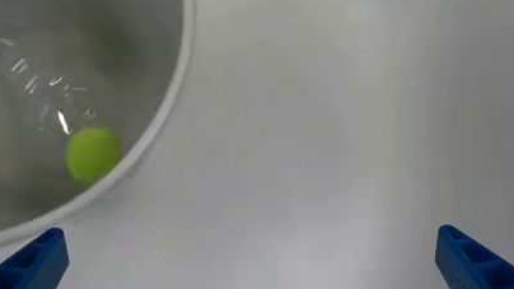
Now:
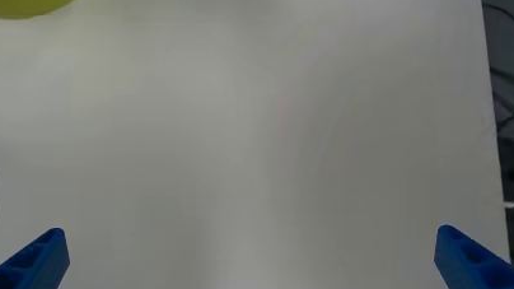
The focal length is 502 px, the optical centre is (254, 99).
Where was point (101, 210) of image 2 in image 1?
[253, 131]
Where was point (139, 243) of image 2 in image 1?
[288, 166]
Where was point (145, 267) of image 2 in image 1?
[294, 188]
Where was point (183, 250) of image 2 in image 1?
[327, 176]
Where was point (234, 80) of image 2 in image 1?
[375, 16]
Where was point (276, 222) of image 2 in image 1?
[407, 159]
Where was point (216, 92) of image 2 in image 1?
[358, 26]
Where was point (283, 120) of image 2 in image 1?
[418, 63]
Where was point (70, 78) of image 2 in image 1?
out of view
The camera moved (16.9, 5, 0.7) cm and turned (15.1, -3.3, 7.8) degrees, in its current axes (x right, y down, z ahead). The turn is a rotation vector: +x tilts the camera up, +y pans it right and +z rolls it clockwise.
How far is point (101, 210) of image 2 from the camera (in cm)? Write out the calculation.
Match in image 1: (253, 131)
Lens distortion: small
Without the rotation = (253, 131) rotated by (-15.1, 3.3, -7.8) degrees = (297, 267)
Parallax in x = 297 - 101 = 196 px
Pixels from centre = 297 - 254 = 43 px
Depth = (focal length × move right - pixels from centre × move ahead) / parallax = (502 × 16.9 - 43 × 0.7) / 196 = (8483.8 - 30.1) / 196 = 8453.7 / 196 = 43.1 cm
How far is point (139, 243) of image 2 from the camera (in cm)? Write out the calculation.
Match in image 1: (288, 166)
Lens distortion: small
Without the rotation = (288, 166) rotated by (-15.1, 3.3, -7.8) degrees = (340, 302)
Parallax in x = 340 - 139 = 201 px
Pixels from centre = 340 - 254 = 86 px
Depth = (focal length × move right - pixels from centre × move ahead) / parallax = (502 × 16.9 - 86 × 0.7) / 201 = (8483.8 - 60.2) / 201 = 8423.6 / 201 = 41.9 cm
